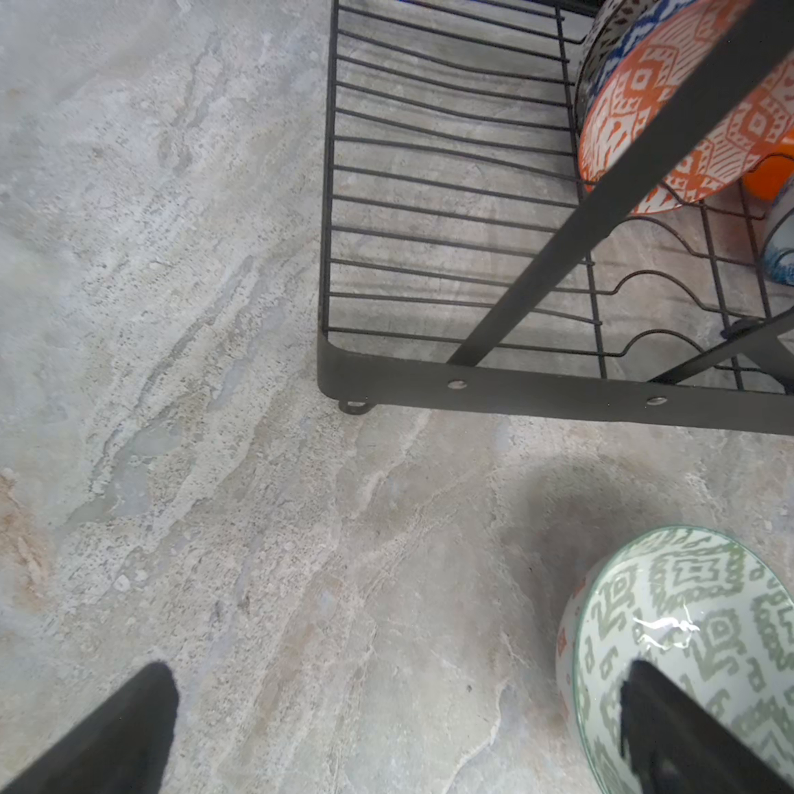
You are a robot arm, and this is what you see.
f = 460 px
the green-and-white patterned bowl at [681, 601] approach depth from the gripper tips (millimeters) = 104
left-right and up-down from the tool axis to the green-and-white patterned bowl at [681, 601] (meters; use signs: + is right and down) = (0.14, 0.09)
